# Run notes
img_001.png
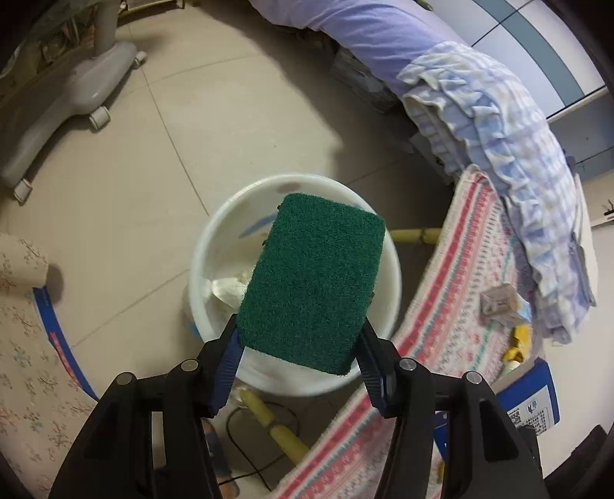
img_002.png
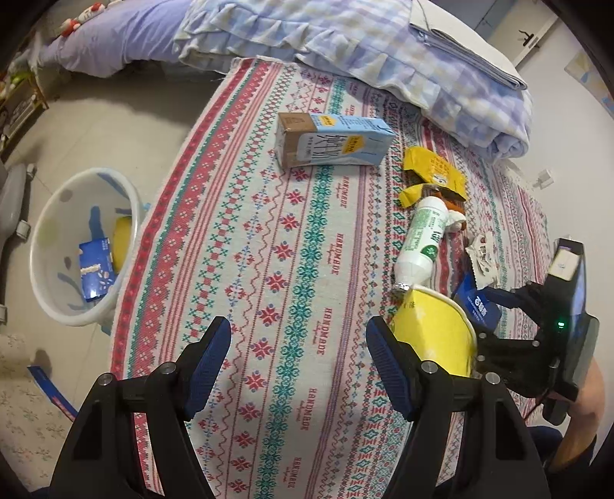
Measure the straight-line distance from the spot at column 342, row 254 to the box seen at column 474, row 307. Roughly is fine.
Approximately 17cm.

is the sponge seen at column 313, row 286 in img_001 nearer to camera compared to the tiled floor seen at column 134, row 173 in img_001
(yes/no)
Yes.

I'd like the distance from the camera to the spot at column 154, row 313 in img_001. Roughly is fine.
Approximately 39cm.

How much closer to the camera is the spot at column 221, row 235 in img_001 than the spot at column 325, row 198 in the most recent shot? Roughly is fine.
6cm.

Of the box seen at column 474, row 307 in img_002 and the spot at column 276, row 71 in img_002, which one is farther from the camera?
The spot at column 276, row 71 in img_002.

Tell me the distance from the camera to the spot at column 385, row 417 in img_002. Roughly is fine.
Approximately 18cm.

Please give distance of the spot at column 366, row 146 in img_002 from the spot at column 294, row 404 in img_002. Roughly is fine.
Approximately 26cm.

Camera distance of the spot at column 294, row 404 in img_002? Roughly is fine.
Approximately 17cm.

